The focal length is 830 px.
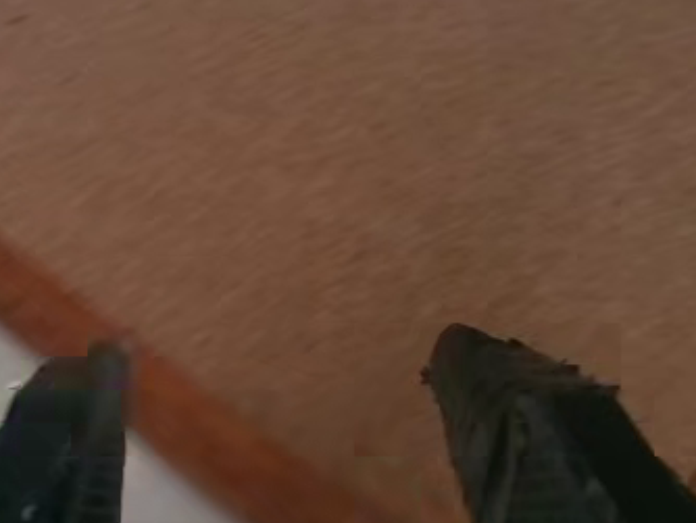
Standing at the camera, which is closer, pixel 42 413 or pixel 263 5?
pixel 42 413

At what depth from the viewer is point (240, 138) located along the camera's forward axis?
23.8 cm

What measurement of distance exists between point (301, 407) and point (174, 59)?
122 mm

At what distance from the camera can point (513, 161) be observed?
0.23 meters

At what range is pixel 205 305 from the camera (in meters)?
0.21

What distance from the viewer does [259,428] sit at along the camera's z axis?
0.19 meters

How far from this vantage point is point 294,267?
0.22m

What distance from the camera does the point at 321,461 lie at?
19.0 centimetres

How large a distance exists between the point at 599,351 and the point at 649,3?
12.6 cm

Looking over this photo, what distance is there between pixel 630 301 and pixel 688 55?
0.294 ft

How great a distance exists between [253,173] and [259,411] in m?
0.07

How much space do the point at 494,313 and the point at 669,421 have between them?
4.6 centimetres

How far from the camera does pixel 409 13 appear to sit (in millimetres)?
268

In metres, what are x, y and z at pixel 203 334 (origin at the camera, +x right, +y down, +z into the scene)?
(-0.037, 0.019, 0.206)

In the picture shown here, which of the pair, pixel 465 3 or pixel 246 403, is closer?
pixel 246 403

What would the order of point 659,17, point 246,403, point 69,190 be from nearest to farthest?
point 246,403 → point 69,190 → point 659,17

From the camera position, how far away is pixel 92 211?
0.22 metres

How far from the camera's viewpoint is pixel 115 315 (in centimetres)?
20.8

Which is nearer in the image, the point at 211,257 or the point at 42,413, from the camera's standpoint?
the point at 42,413

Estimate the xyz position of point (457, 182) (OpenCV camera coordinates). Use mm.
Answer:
(29, -21, 231)

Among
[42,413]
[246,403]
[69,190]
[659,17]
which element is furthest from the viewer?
[659,17]

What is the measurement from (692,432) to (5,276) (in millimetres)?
174

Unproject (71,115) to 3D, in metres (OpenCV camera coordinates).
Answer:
(-0.083, -0.044, 0.240)
